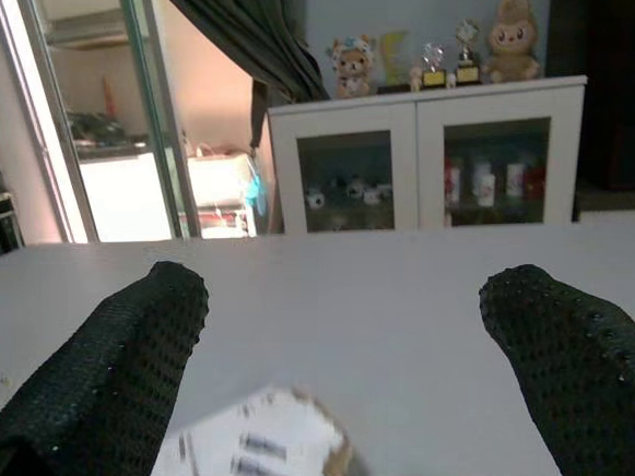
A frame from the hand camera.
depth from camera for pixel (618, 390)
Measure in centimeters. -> 6.3 centimeters
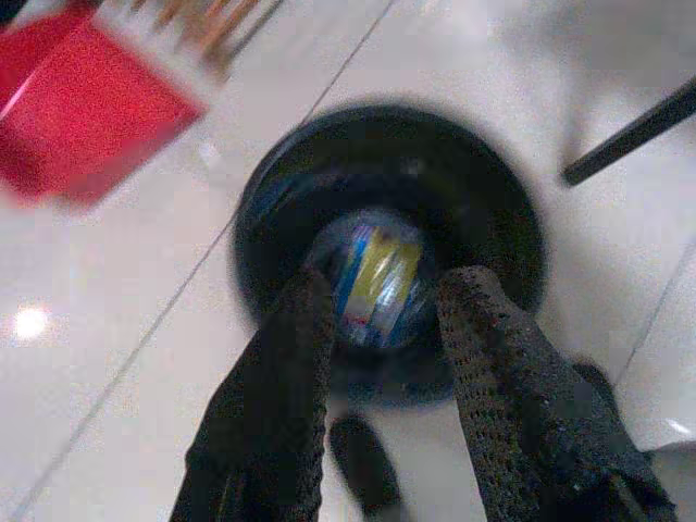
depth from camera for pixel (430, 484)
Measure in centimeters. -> 55.5 centimeters
